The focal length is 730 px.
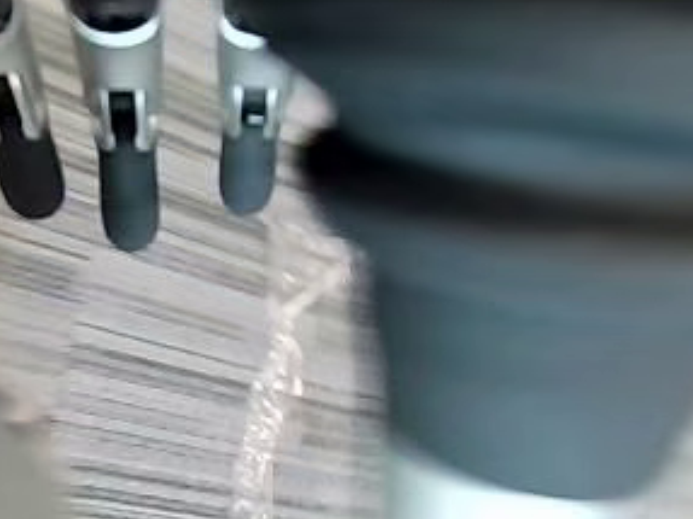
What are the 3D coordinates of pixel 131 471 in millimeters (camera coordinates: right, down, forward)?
(-162, 161, 524)

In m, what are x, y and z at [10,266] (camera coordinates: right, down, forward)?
(-0.238, 0.003, 0.493)

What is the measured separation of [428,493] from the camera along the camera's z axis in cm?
19.9

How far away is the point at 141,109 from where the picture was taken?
18.5cm

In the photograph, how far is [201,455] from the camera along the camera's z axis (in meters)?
0.561

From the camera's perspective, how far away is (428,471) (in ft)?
0.643

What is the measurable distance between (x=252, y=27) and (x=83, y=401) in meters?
0.435

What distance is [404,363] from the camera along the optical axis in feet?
0.584

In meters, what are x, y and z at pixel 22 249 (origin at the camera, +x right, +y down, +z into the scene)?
(-0.232, -0.009, 0.502)

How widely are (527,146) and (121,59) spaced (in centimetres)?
9.1

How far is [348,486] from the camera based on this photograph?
0.644 metres

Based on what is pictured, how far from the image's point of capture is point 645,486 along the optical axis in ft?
0.660

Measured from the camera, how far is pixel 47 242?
0.513m

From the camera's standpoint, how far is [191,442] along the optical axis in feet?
1.832

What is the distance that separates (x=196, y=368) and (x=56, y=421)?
12.2cm

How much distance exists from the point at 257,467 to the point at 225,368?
88mm
